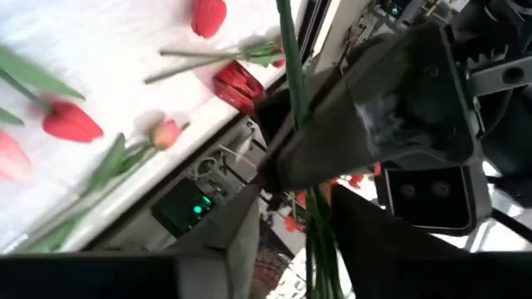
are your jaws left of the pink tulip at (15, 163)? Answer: No
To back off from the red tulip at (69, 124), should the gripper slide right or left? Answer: right
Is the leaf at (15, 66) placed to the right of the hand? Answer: No
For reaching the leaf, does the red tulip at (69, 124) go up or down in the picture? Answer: up
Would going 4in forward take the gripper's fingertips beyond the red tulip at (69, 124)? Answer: No
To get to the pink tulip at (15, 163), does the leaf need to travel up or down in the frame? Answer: down
